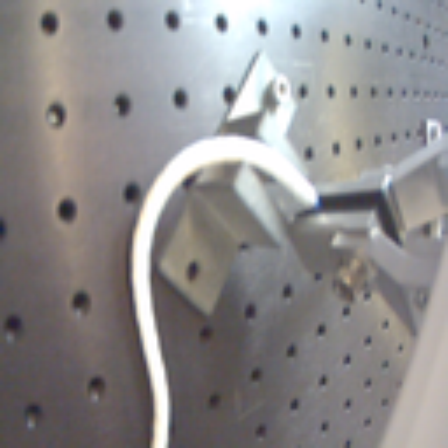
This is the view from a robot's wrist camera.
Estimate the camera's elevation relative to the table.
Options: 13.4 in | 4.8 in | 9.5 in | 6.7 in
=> 4.8 in
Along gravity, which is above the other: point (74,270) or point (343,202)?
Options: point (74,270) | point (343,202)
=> point (343,202)
